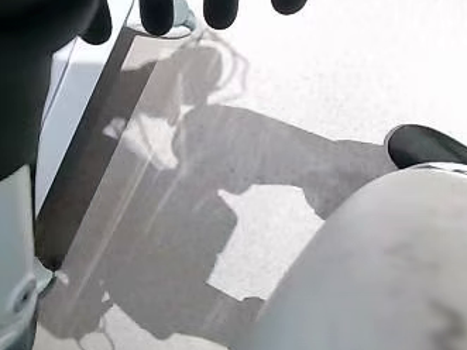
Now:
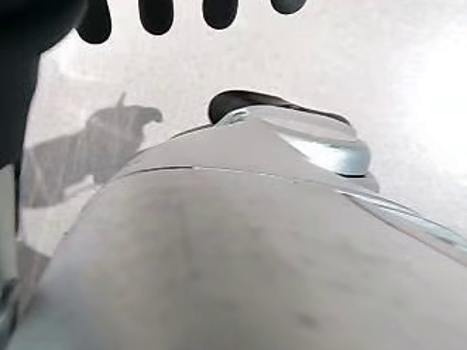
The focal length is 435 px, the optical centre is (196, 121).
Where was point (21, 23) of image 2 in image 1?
on the gripper
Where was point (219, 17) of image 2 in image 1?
on the gripper
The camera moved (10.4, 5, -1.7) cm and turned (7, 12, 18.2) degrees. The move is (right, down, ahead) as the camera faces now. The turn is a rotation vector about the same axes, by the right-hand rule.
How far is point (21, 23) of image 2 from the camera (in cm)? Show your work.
Match in image 1: it moves with the camera, so can't triangulate
Depth by eye ~ 5.2 cm
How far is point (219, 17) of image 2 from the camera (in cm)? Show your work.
Match in image 1: it moves with the camera, so can't triangulate
Depth by eye ~ 16.3 cm
